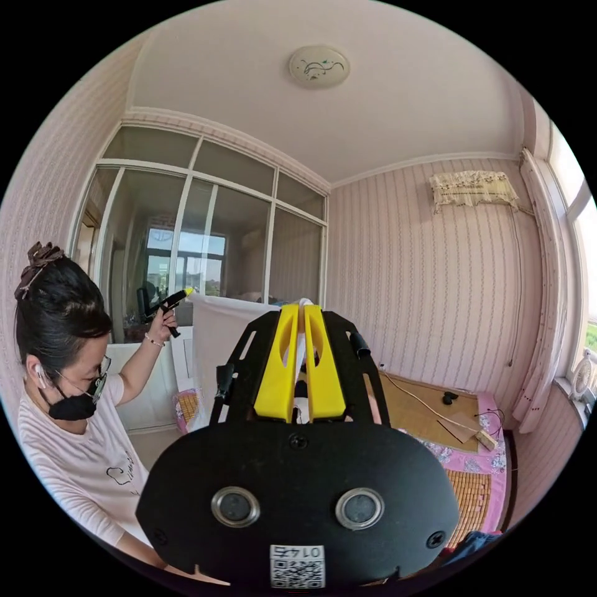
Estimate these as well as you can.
### How much distance separates the camera from point (x=250, y=183)? Round it. Write numbers in words.
One hundred fifty-two centimetres.

### How much distance separates the camera from point (x=418, y=210)? Round it. Write numbers in words.
One hundred forty-one centimetres.

### How much distance separates the camera from point (x=416, y=390)? Round it. Write numbers in words.
One hundred twenty-three centimetres.

### How much distance separates the camera from point (x=352, y=262)? Round it. Write numbers in words.
Two hundred six centimetres.

### How much distance separates the camera from point (x=372, y=210)? Round it. Write numbers in words.
One hundred eighty-one centimetres.

### How much distance separates the camera from point (x=381, y=207)? Round it. Write numbers in words.
One hundred seventy-two centimetres.

### Camera-to-point (x=287, y=232) range? Round it. Write numbers in words.
One hundred ninety-seven centimetres.

